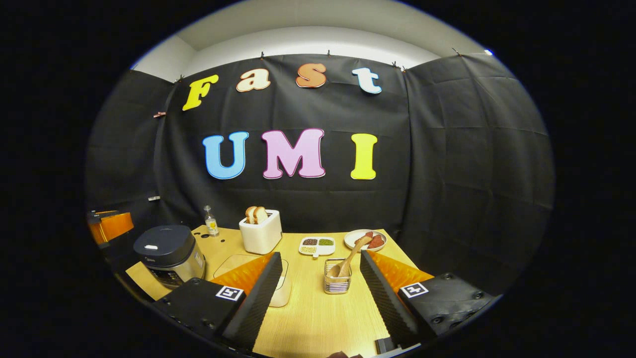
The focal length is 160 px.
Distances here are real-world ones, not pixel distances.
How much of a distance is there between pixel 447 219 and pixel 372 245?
21.51 inches

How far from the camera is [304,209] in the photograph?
94.6 centimetres

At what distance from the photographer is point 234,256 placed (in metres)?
0.56

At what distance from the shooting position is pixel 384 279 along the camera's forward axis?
8.4 cm

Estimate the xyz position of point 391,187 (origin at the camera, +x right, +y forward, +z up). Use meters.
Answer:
(0.494, 0.991, -0.029)

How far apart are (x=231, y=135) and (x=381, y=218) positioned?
3.822ft

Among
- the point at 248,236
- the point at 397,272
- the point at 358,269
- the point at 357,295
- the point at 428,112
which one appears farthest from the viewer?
the point at 428,112

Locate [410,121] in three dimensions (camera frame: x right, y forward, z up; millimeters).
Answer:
(665, 925, 507)

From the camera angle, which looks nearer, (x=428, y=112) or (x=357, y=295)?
(x=357, y=295)

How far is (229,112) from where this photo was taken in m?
0.82

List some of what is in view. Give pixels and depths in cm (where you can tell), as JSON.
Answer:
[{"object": "white toaster", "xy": [260, 233], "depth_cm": 58.4}, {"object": "small bottle", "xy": [211, 222], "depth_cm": 69.8}, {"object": "plate", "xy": [353, 237], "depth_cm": 74.7}, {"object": "wire chopstick holder", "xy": [338, 282]}, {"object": "pale button", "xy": [151, 247]}]

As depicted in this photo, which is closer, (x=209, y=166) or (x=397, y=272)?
(x=397, y=272)

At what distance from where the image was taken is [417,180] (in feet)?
3.03

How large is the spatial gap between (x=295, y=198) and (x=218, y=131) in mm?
709

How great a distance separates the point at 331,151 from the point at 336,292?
2.637ft

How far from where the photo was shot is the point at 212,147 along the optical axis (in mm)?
844

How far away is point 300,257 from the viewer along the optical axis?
60.3 centimetres

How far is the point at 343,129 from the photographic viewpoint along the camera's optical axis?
2.985 ft
